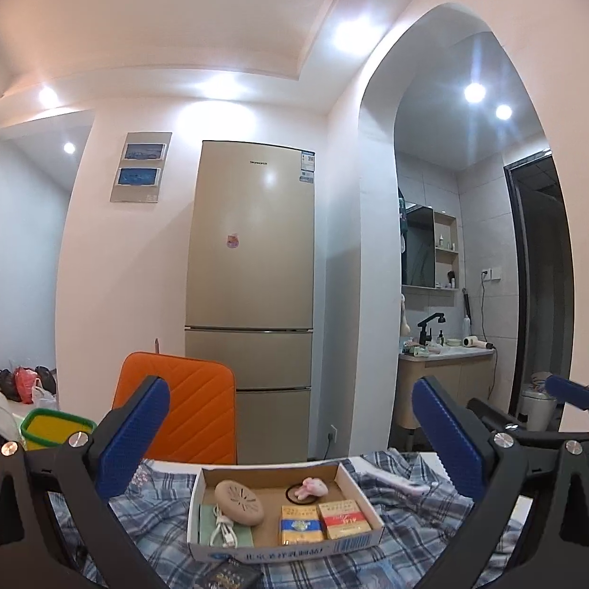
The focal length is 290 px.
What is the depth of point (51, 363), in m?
2.43
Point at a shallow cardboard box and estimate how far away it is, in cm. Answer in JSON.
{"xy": [269, 483], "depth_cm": 41.5}
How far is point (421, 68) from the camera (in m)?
1.15
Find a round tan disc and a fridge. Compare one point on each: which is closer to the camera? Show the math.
Round tan disc: pixel (237, 502), depth ≈ 32.3 cm
Fridge: pixel (250, 239), depth ≈ 115.9 cm
Comparison: 32.3 < 115.9
Closer to the camera: round tan disc
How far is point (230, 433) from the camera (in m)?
0.63
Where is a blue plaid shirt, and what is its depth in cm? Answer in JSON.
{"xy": [153, 506], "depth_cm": 30.5}
